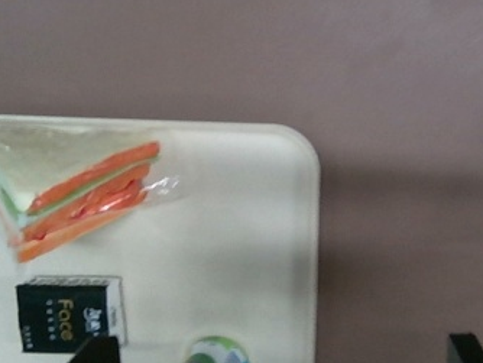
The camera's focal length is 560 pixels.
[request] Is the tray seen at (217, 259) still farther away than 7.6 inches along the line the tool tip is pointing?
[reply] yes
[request] For this image, determine the depth of the black box seen at (65, 310). Answer in inches. Digits only.
[reply] 16.3
[request] Give the lateral move that would center the gripper on the tray seen at (217, 259). Answer in inches. Digits only. Count right as positive.
[reply] -2.9
[request] Find the left/right offset of the black box seen at (65, 310) relative to the tips of the gripper. Answer in inches. Digits only. Positive means right.
[reply] -7.3
